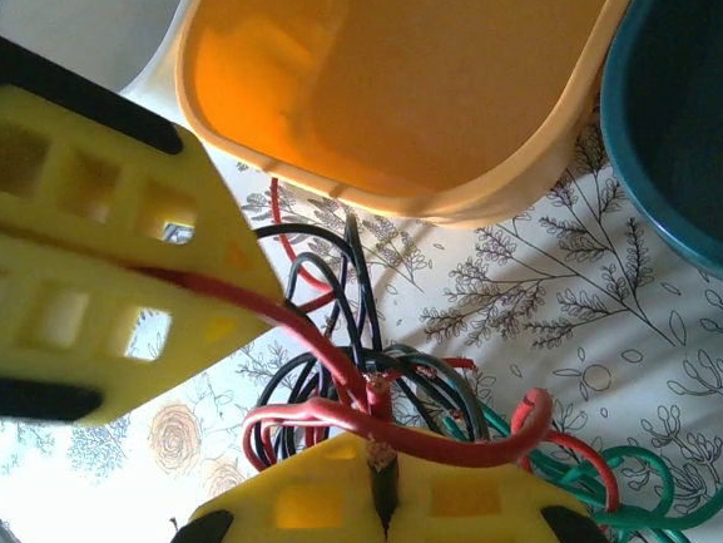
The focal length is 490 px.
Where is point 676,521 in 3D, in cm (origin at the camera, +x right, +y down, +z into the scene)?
(8.9, 7.1, 13.5)

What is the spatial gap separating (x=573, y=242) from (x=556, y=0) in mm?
101

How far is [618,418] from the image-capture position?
6.38 inches

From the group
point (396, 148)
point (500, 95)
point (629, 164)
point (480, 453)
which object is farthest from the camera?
point (396, 148)

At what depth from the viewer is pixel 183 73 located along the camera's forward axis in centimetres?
19.8

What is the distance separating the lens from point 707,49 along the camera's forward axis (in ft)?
0.53

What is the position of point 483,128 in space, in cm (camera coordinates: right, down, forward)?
(5.0, -5.9, 20.0)

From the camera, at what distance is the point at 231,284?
9.2 centimetres

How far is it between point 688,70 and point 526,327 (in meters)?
0.10

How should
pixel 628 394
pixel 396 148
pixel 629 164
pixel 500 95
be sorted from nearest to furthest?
pixel 629 164 < pixel 628 394 < pixel 500 95 < pixel 396 148

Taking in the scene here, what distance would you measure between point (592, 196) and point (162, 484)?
242 millimetres

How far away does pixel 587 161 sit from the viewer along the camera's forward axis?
7.13 inches

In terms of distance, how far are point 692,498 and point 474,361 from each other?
0.265 feet

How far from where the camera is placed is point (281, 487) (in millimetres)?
70

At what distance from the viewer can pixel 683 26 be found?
0.14 metres

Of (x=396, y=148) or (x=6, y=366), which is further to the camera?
(x=396, y=148)

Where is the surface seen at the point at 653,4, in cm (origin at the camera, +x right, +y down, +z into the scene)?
(7.3, -6.7, 11.7)

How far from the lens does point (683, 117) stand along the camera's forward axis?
162mm

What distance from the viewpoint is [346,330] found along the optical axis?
21.3 centimetres

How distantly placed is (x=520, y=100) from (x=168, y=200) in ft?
0.51

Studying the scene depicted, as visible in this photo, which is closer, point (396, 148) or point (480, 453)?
point (480, 453)

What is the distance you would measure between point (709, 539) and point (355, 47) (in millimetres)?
240

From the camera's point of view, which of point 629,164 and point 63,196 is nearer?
point 63,196
